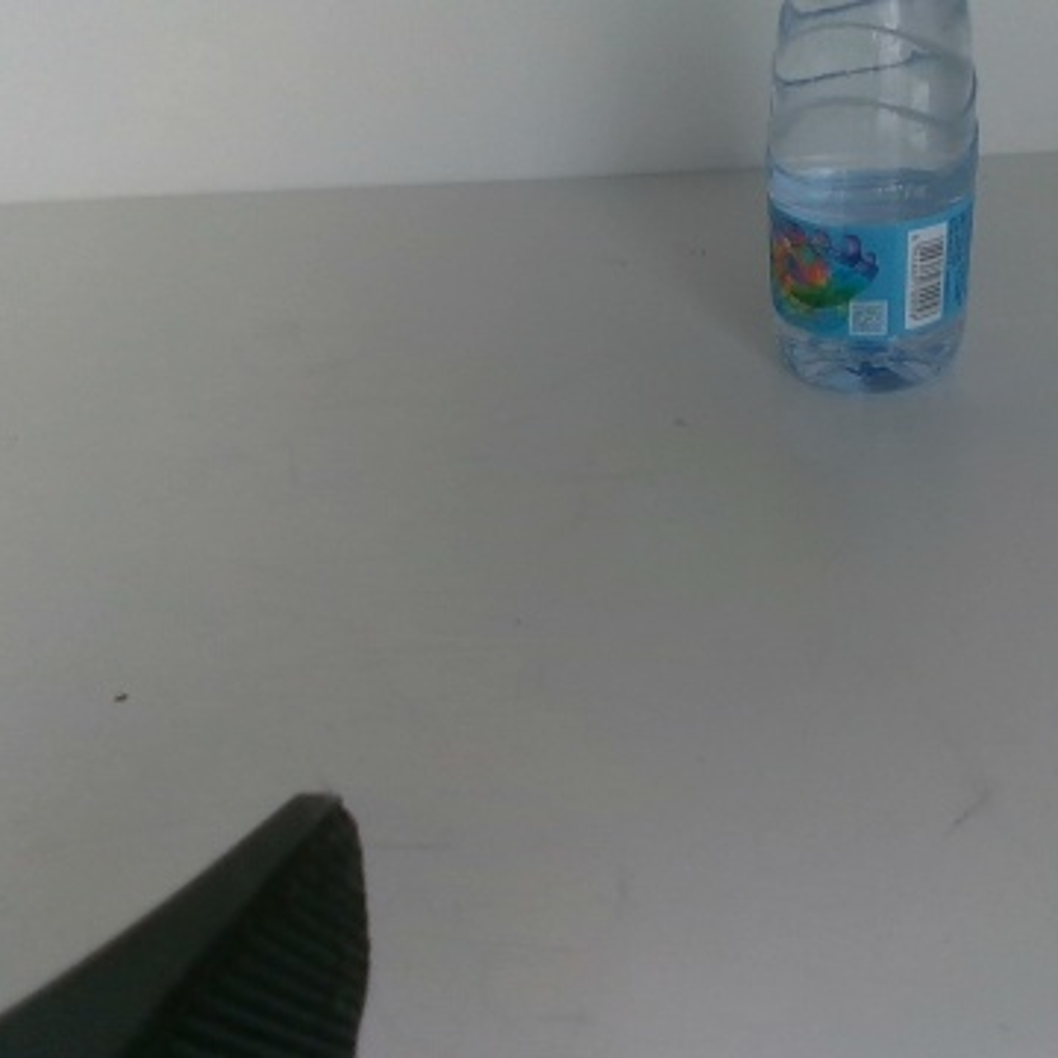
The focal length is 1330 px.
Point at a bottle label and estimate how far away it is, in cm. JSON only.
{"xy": [865, 277], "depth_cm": 42.9}
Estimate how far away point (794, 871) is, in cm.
30.0
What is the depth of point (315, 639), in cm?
37.1
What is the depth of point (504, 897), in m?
0.298
